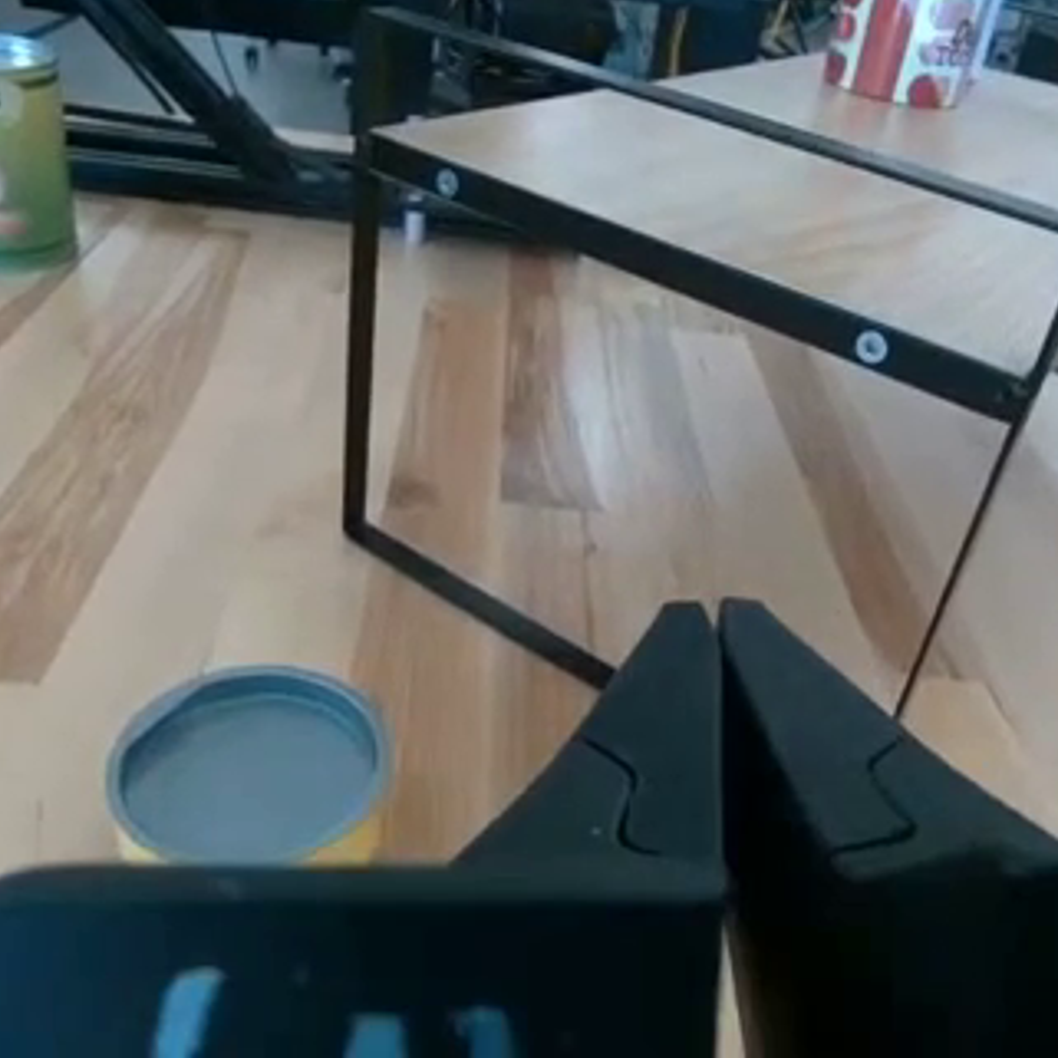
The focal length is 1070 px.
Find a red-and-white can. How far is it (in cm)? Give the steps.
Location: (914, 4)
Opposite edges: (838, 9), (976, 40)
Apparent size = √((976 - 838)² + (40 - 9)²) = 141 px
Real size ≈ 6.0 cm
Depth = focal length × real size / apparent size = 1070 × 6.0 / 141 = 45.5 cm
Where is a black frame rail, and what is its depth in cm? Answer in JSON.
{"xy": [393, 166], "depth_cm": 31.1}
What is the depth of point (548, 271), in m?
0.629
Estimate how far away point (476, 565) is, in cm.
38.6
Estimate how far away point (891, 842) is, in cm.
6.0
